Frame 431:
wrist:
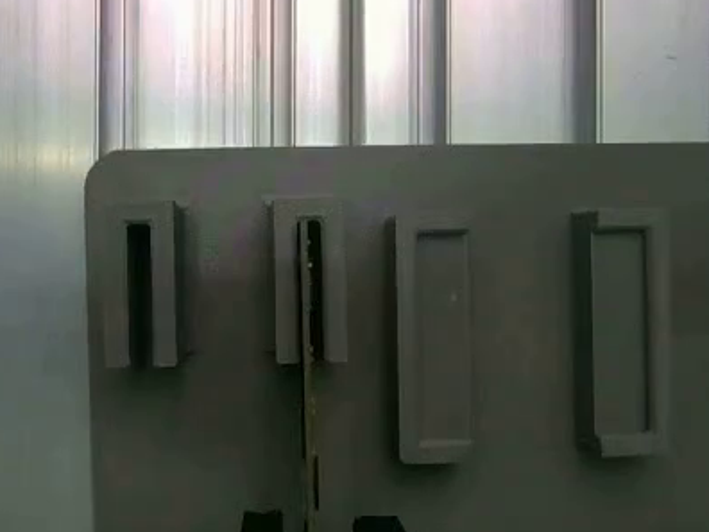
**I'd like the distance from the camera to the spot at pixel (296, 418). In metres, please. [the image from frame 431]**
It's roughly 0.17 m from the lens.

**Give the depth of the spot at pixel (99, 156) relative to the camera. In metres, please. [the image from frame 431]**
Looks like 0.17 m.

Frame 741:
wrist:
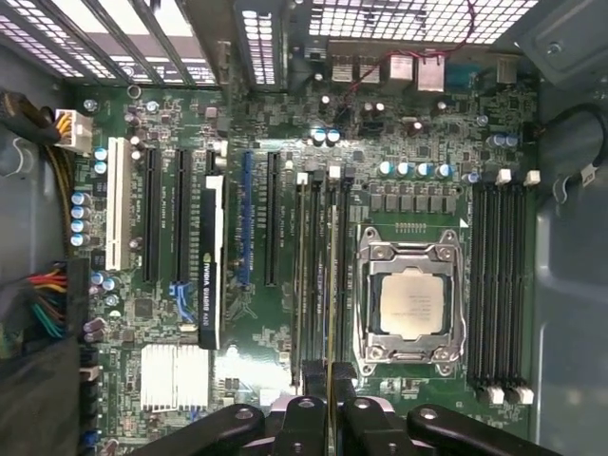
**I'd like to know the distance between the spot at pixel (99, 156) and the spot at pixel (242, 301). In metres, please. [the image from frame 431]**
Best guess: 0.05 m.

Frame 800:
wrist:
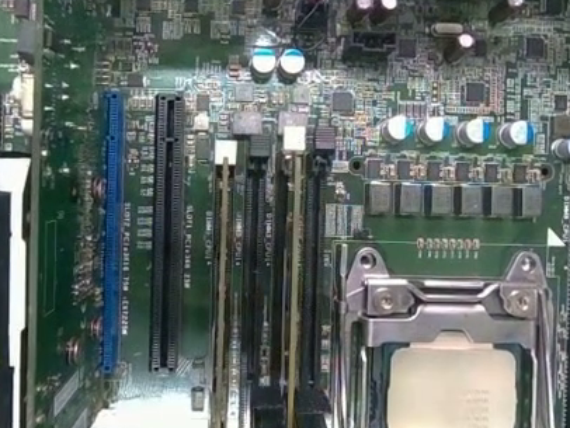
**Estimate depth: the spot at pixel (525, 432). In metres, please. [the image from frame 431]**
0.18 m or so.

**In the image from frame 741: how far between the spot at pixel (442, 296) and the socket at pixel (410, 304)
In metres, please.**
approx 0.02 m

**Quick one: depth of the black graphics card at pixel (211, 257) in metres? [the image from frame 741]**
Approximately 0.19 m.

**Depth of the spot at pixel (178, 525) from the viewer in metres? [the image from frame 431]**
About 0.17 m.

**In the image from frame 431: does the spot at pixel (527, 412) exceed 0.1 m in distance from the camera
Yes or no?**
Yes

